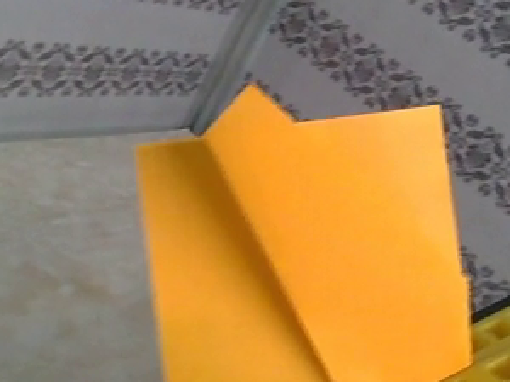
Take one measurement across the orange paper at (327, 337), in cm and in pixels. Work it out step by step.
True size ≈ 9.6 cm
Edges: (163, 357), (467, 321)
Size in the image = sqrt((467 - 163)^2 + (357 - 321)^2) = 306 px
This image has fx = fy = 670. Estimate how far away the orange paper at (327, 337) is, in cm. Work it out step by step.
Depth = focal length * true size / size in the image = 670 * 9.6 / 306 = 21.0 cm
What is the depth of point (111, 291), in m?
0.615
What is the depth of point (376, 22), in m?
0.837
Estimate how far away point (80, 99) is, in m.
0.825
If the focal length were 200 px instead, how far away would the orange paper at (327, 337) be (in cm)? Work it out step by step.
Depth = focal length * true size / size in the image = 200 * 9.6 / 306 = 6.3 cm
